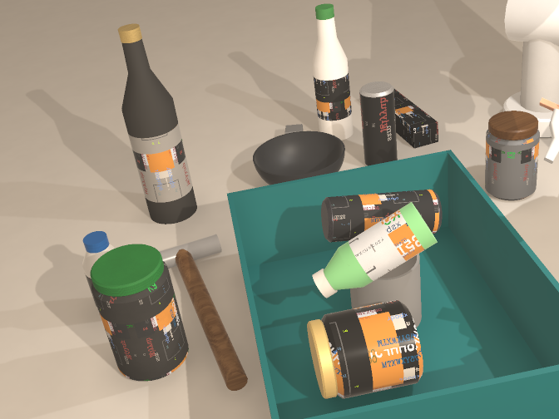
which of the hammer near (207,306) and the bowl near (299,156) does the camera see from farther away
bowl
Based on this photo, what's the distance between the can near (373,209) and the spot at (20,222)? I need it in inches. A rough figure will do. Number only.
25
At what distance from the camera does the spot at (540,254) appear? I need it in inches. A rough figure will do. Number only.
37
For the log: distance between the bottle near (331,77) and the spot at (540,254)? I need it in inches. A rough figure will do. Number only.
18
the depth at the bottle near (331,77)? I need it in inches. A rough figure will do. Number only.
48
Is the distance from the camera to the spot at (246,324) smaller than the distance from the camera to the spot at (121,75)? Yes or no?
yes
What's the range from the camera to the can near (373,209)? I need it in inches. A rough figure will do. Number only.
33
Would you say the spot at (217,124) sits under 40 inches away from the camera? Yes or no?
no
